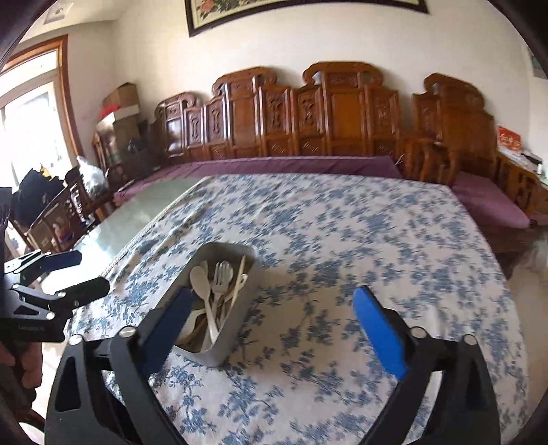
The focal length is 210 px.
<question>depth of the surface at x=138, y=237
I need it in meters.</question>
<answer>0.550 m.</answer>
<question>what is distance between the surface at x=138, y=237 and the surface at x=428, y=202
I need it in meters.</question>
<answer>0.878 m.</answer>
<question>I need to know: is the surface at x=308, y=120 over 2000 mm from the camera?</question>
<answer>No.</answer>
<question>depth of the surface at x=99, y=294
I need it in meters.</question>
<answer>0.124 m.</answer>
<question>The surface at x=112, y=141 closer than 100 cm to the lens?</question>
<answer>No.</answer>
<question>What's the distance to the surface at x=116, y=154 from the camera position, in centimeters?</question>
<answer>147.5 cm.</answer>
